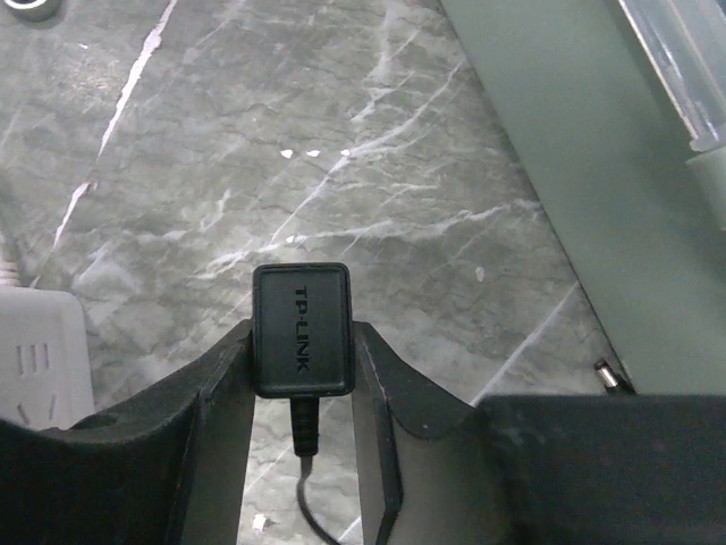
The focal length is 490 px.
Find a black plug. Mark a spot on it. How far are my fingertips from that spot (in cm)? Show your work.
Where the fingertips would meet: pixel (306, 332), depth ≈ 14.9 cm
Black plug: pixel (301, 292), depth ≈ 13.8 cm
Ahead = object depth - fingertip depth = 13.8 - 14.9 = -1.1 cm
Right of the fingertips ≈ -0.1 cm
Down from the fingertips ≈ -1.3 cm
Total distance = sqrt(ahead^2 + right^2 + down^2) = sqrt((-1.1)^2 + (-0.1)^2 + (-1.3)^2) = 1.7 cm
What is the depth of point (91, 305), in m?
0.190
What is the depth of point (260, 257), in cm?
19.7
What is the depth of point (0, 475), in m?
0.038
